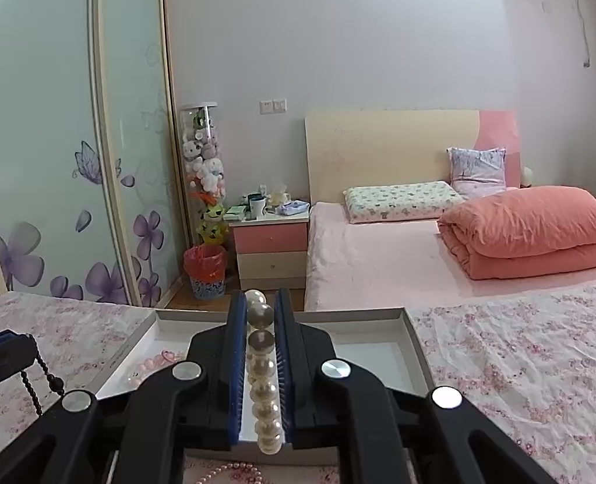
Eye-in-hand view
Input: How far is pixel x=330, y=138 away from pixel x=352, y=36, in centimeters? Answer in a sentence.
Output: Going straight from pixel x=330, y=138 to pixel x=352, y=36 covers 69.6 cm.
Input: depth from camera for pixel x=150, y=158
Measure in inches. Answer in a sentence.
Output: The estimated depth of pixel x=150, y=158 from the camera is 75.9 in.
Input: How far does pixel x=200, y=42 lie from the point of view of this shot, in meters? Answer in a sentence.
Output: Relative to the camera, pixel x=200, y=42 sits at a depth of 2.075 m.
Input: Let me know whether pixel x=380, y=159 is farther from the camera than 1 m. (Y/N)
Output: Y
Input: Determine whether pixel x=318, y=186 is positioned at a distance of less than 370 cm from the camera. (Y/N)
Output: Y
